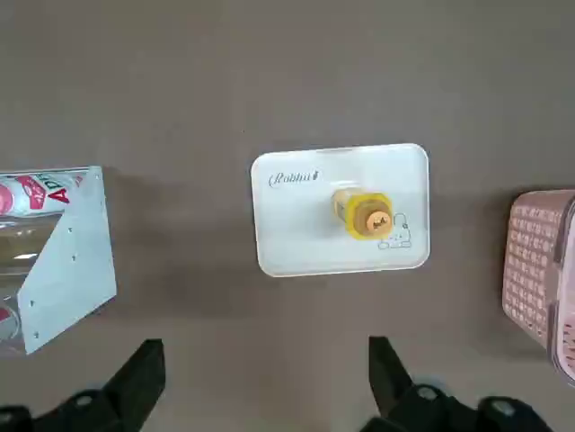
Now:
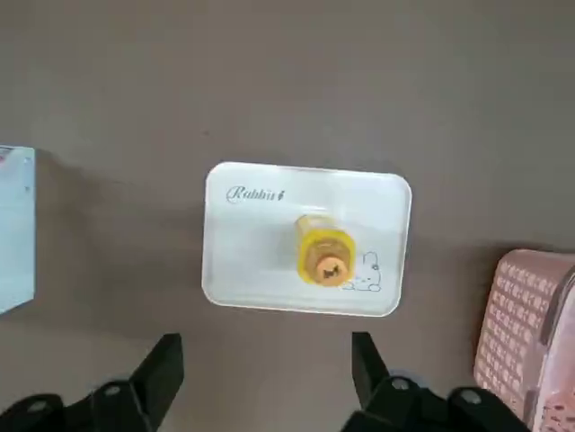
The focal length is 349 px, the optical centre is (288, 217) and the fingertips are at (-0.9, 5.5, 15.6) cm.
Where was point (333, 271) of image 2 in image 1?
[380, 222]
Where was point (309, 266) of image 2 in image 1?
[358, 225]
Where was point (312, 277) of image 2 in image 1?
[361, 233]
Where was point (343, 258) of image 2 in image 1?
[386, 211]
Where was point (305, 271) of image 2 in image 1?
[354, 229]
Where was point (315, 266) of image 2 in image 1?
[365, 222]
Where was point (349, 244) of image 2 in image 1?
[386, 202]
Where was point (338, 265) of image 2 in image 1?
[383, 217]
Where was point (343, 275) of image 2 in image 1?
[388, 225]
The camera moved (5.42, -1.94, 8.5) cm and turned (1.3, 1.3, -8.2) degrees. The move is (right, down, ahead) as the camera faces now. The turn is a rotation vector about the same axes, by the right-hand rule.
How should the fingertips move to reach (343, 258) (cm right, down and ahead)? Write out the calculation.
Same point in image 1: (386, 211)
Lens distortion: small
Without the rotation = (386, 211) rotated by (-1.3, -1.3, 8.2) degrees = (377, 232)
Shift in x = 377 - 343 = 34 px
Pixels from centre = 377 - 288 = 89 px
Depth = (focal length * move right - pixels from centre * move ahead) / shift = (349 * 5.42 - 89 * 8.5) / 34 = (1891.58 - 756.5) / 34 = 1135.08 / 34 = 33.4 cm
Right of the camera = (x - centre x) * depth / focal length = (343 - 288) * 33.4 / 349 = 5.3 cm
Down from the camera = (y - centre y) * depth / focal length = (258 - 217) * 33.4 / 349 = 3.9 cm
Offset = (right, down, depth) - fingertips = (5.3, 3.9, 33.4) - (-0.9, 5.5, 15.6) = (6.2, -1.6, 17.8) cm
Would closing now pinch that exact spot? no
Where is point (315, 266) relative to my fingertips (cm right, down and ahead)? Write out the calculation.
Same point in image 1: (365, 222)
Lens distortion: small
Without the rotation = (365, 222) rotated by (-1.3, -1.3, 8.2) degrees = (355, 240)
Shift in x = 355 - 315 = 40 px
Pixels from centre = 355 - 288 = 67 px
Depth = (focal length * move right - pixels from centre * move ahead) / shift = (349 * 5.42 - 67 * 8.5) / 40 = (1891.58 - 569.5) / 40 = 1322.08 / 40 = 33.1 cm
Right of the camera = (x - centre x) * depth / focal length = (315 - 288) * 33.1 / 349 = 2.6 cm
Down from the camera = (y - centre y) * depth / focal length = (266 - 217) * 33.1 / 349 = 4.6 cm
Offset = (right, down, depth) - fingertips = (2.6, 4.6, 33.1) - (-0.9, 5.5, 15.6) = (3.5, -0.9, 17.5) cm
Would closing now pinch that exact spot? no
